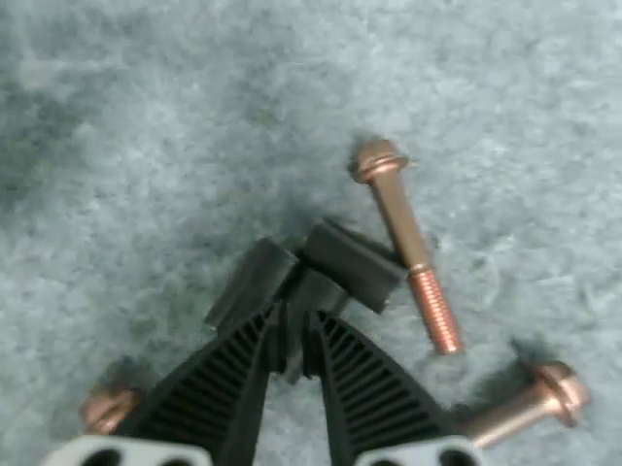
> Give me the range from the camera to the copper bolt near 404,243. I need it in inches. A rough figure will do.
The range from the camera to the copper bolt near 404,243 is 6 in.
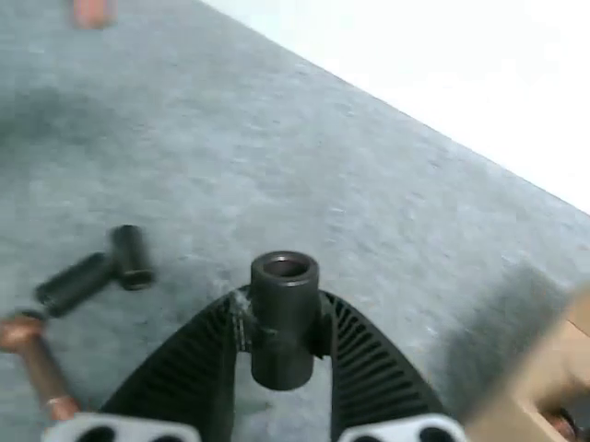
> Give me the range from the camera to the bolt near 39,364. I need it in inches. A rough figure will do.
The range from the camera to the bolt near 39,364 is 7 in.
